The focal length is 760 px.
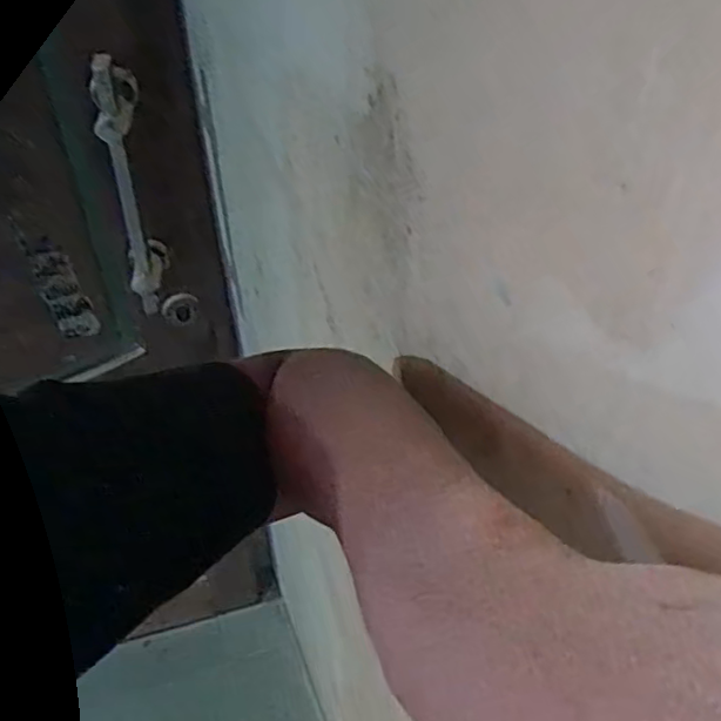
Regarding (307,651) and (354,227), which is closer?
(354,227)

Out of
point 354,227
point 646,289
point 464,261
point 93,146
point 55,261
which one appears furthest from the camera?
point 55,261

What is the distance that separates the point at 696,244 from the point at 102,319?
90.8 cm

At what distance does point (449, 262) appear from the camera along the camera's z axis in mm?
338

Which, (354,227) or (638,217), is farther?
(354,227)

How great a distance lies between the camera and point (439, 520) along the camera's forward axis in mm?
208

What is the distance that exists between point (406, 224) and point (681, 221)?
7.85 inches

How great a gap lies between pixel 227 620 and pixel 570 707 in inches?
61.56

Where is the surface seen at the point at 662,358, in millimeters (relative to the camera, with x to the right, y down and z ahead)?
(85, 0, 214)

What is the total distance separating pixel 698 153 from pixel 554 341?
10.1cm

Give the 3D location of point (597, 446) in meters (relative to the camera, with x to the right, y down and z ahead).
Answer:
(0.081, 0.029, 0.260)

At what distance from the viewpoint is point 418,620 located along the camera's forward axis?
0.608 feet

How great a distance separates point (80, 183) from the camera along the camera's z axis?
84.0 cm

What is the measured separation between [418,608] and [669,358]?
0.098 meters

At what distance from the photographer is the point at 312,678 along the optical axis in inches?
60.24

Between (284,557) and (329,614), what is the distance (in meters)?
0.150

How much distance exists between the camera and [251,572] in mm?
1619

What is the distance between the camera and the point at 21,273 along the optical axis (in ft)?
3.090

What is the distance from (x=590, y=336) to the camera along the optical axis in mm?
247

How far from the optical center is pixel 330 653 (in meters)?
1.545

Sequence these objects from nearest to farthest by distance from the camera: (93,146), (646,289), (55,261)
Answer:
(646,289), (93,146), (55,261)

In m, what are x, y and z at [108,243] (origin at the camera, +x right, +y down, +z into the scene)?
(-0.299, -0.139, 0.906)
